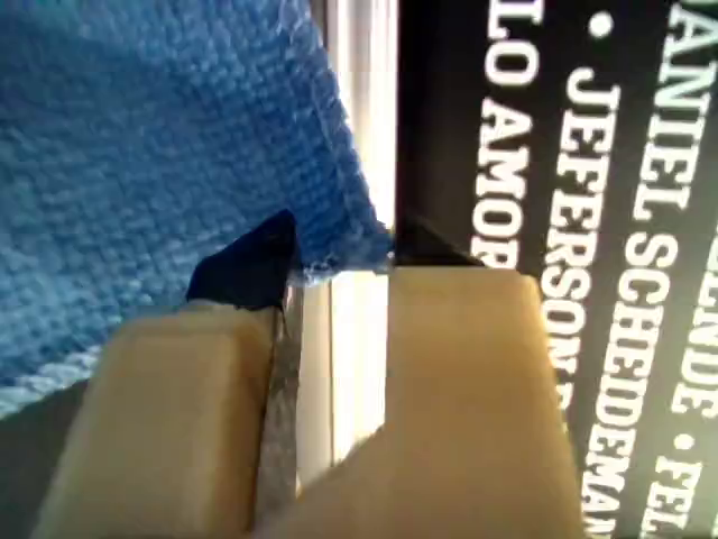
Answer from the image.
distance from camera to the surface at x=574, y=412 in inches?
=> 14.7in
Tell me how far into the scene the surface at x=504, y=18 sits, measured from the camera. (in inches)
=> 11.8in
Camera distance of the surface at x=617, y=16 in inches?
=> 11.2in
